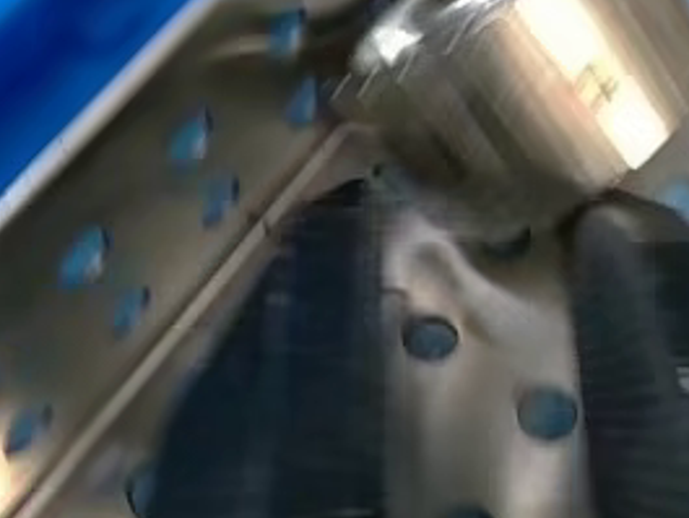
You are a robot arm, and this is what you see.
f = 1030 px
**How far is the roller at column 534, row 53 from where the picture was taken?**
Maybe 92mm.

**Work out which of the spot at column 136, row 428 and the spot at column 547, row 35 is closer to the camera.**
Should be the spot at column 547, row 35.

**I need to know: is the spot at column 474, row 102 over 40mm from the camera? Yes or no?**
yes

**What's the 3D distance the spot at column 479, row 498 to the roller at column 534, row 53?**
I'd say 46mm.

